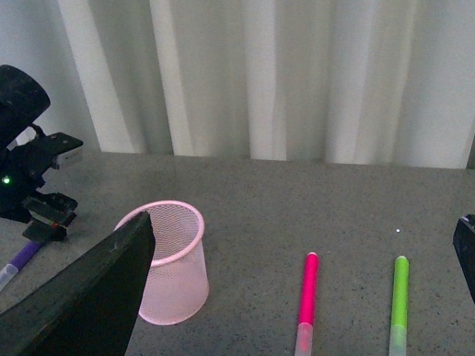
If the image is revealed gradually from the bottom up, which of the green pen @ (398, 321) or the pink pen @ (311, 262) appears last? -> the pink pen
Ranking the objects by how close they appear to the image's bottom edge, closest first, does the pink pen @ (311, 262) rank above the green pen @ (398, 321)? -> no
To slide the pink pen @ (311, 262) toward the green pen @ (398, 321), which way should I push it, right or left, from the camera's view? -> right
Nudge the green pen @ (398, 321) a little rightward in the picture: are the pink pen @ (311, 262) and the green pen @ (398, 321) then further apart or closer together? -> further apart
